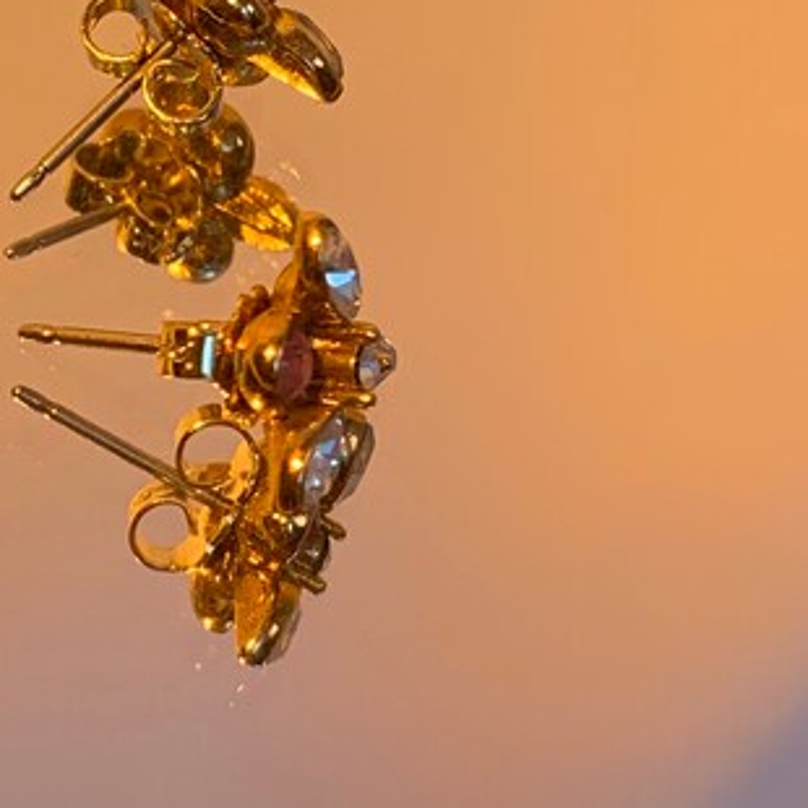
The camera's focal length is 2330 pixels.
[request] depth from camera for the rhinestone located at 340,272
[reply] Roughly 4.0 in.
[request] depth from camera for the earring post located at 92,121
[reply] Roughly 4.2 in.
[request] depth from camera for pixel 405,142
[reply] Roughly 4.9 in.
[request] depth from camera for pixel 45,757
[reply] Roughly 5.2 in.
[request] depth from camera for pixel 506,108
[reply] Roughly 4.9 in.
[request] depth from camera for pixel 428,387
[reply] Roughly 5.0 in.
